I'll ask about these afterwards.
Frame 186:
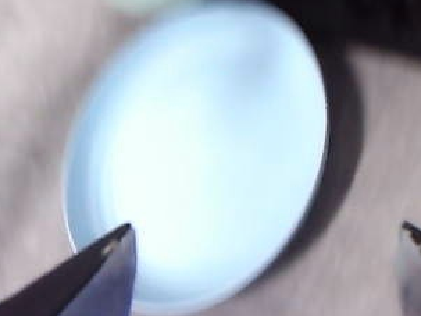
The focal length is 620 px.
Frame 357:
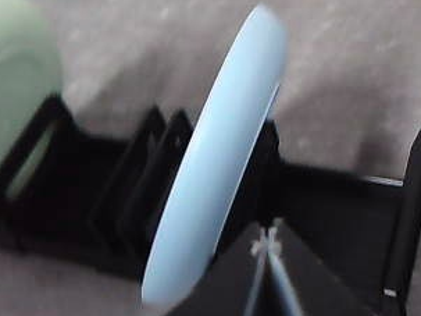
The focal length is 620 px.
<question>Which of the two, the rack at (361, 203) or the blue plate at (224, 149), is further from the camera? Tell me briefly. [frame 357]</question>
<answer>The more distant is the rack.</answer>
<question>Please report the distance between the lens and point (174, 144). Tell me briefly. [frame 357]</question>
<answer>Close to 17.8 inches.</answer>
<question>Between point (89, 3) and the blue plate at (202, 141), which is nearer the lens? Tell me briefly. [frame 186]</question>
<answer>The blue plate at (202, 141), I think.</answer>
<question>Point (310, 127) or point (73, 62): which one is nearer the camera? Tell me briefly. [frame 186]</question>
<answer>Should be point (310, 127).</answer>
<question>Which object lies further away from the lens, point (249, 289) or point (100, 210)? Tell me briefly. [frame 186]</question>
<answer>Point (100, 210) is the farther one.</answer>
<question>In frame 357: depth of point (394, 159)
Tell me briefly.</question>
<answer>Point (394, 159) sits about 18.9 inches away.</answer>
